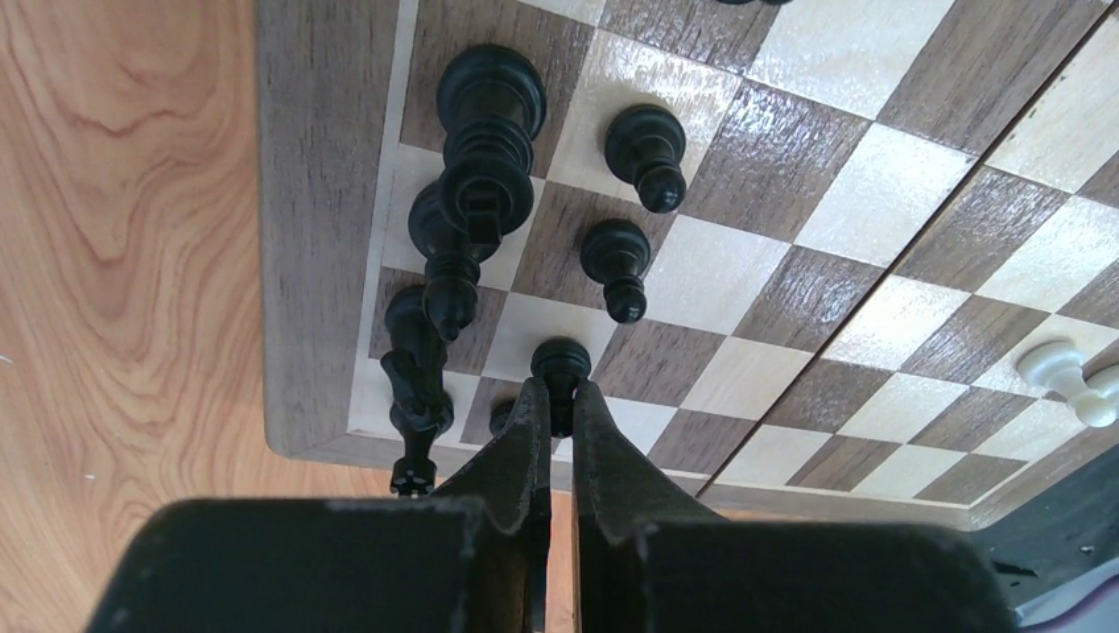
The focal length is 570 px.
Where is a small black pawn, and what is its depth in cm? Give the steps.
Pixel: (647, 141)
Endpoints: (606, 158), (681, 158)
Size in pixels = 681 − 606 = 75 px
Actual size ≈ 1.4 cm
Distance from the camera = focal length × actual size ÷ size in pixels = 570 × 1.4 ÷ 75 = 10.6 cm
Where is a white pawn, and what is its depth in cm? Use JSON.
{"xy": [1051, 368], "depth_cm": 16.3}
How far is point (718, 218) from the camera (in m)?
0.127
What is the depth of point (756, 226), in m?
0.129
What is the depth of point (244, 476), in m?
0.219
